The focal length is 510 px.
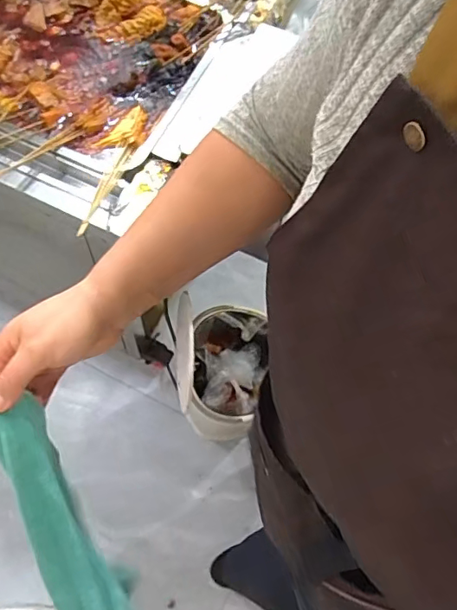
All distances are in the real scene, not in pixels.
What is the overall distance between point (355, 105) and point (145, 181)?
526mm

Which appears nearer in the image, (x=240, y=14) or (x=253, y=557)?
(x=240, y=14)

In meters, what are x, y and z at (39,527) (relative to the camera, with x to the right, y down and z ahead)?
(-0.150, 0.175, 0.409)

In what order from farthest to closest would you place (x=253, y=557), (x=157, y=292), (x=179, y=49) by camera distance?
1. (x=253, y=557)
2. (x=179, y=49)
3. (x=157, y=292)

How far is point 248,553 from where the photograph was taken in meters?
1.12

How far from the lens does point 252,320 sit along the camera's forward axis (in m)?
1.16

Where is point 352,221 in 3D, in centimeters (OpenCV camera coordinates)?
(6.1, -4.1, 25.3)

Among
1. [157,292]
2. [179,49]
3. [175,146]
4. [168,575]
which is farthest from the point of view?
[168,575]

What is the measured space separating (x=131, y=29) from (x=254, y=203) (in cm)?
59.3

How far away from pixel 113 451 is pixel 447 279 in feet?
4.19

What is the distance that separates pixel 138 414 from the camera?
1.41 m

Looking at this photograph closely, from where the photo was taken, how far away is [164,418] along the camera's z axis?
4.630ft

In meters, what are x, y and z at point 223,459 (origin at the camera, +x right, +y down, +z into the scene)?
(-0.013, 0.407, 1.384)

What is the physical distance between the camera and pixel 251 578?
108.3 centimetres

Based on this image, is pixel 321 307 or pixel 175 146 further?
pixel 175 146

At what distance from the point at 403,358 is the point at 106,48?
0.82 meters

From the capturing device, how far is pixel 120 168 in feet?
2.43

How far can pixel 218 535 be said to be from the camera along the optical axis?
52.10 inches

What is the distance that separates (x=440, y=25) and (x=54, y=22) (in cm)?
85.2

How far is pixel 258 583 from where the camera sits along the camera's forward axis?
1076mm

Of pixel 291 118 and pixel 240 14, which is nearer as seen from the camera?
pixel 291 118

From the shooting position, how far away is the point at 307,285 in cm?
28.4

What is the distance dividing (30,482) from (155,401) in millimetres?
1019
